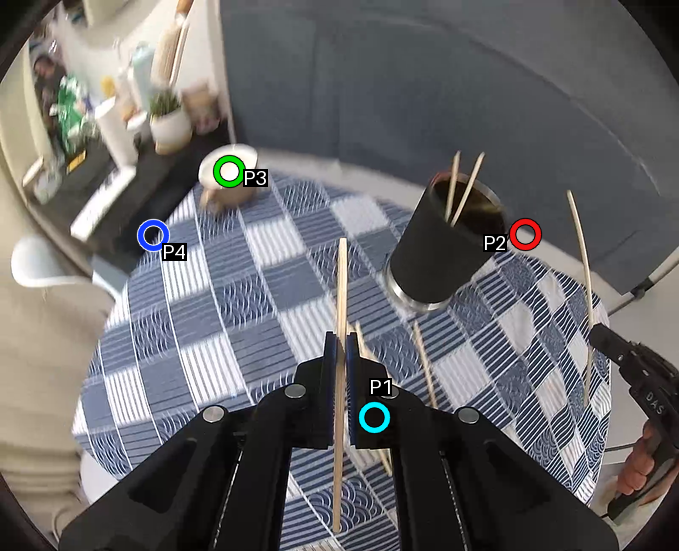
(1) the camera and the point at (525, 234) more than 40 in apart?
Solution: No
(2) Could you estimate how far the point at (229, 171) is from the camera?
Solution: 14 in
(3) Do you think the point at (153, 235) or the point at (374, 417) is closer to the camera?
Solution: The point at (374, 417)
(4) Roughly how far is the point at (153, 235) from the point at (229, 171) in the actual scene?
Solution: 7 in
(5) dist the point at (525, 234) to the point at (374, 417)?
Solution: 23 in
